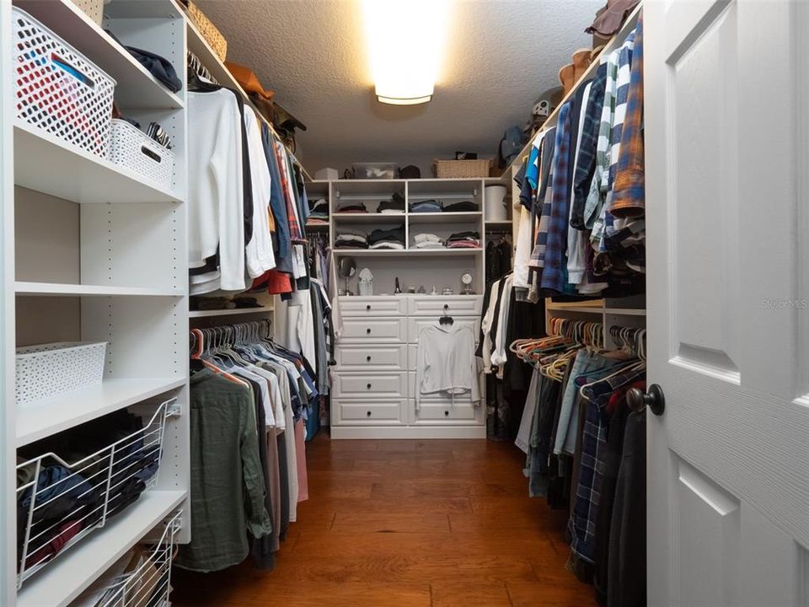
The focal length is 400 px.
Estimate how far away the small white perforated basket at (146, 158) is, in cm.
107.3
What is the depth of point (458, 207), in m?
3.213
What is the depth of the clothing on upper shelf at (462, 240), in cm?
321.9
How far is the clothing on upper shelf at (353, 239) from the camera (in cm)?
323.8
